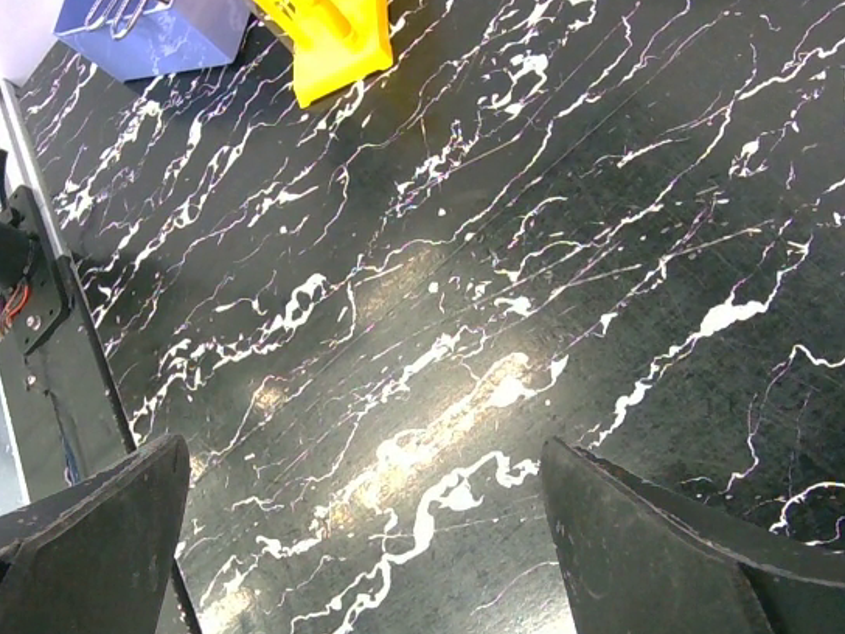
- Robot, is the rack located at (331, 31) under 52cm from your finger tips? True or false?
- true
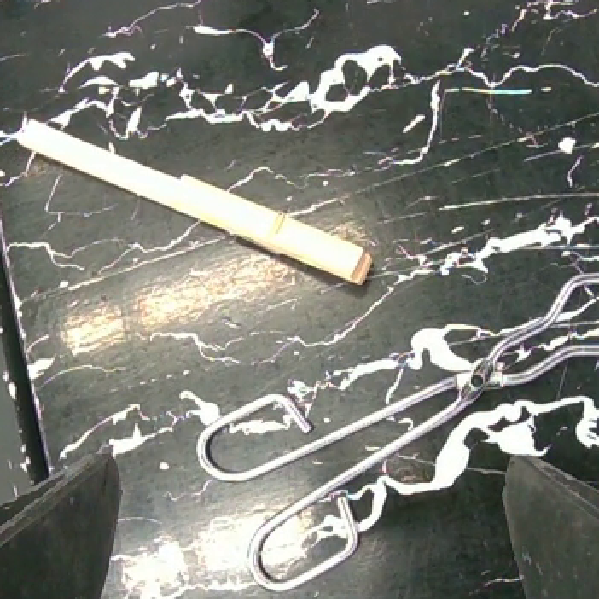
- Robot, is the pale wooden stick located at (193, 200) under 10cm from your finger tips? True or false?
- false
